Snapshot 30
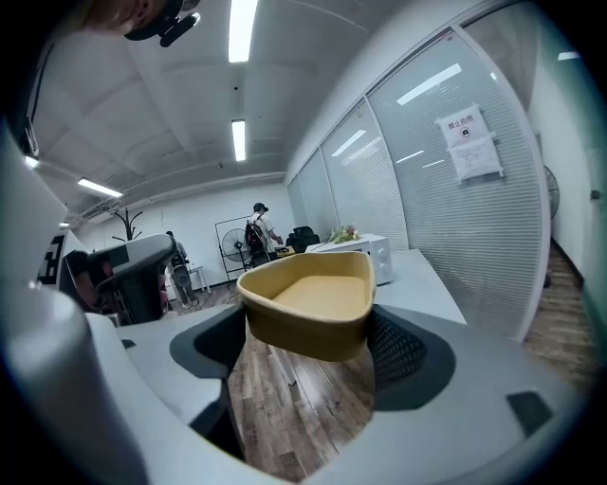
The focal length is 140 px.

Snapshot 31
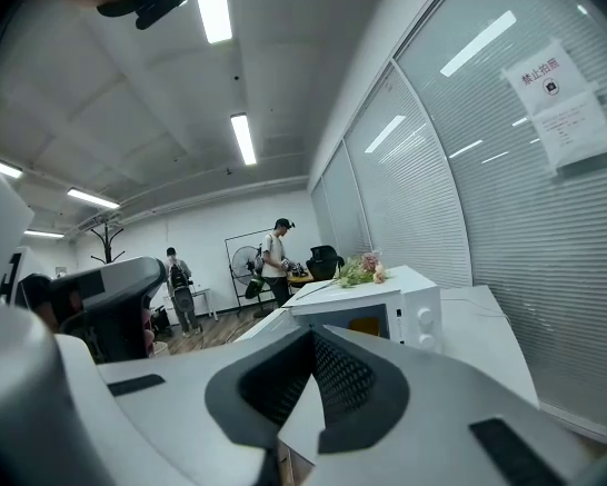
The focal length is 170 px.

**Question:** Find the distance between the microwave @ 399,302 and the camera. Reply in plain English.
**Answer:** Estimated at 0.43 m.

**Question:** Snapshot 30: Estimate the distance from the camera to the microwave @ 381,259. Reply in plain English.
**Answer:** It's 0.76 m away.

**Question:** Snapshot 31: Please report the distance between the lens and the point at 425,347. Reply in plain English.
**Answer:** Looks like 0.37 m.

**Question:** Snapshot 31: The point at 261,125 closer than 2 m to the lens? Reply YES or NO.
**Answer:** NO.

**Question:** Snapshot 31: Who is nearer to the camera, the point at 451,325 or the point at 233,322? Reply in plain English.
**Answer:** The point at 451,325 is closer.

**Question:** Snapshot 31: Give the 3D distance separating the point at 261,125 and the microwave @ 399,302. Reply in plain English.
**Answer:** 4.23 m or so.

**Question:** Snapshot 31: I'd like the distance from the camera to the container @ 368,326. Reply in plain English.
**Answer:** It's roughly 0.61 m from the lens.

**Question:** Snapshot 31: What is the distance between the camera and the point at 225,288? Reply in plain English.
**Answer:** Close to 4.51 m.

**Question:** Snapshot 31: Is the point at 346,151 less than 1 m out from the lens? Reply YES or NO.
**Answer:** NO.

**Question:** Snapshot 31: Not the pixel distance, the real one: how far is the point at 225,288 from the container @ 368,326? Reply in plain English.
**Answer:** Best guess: 4.74 m.

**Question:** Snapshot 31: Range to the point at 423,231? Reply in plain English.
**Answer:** 1.22 m, roughly.

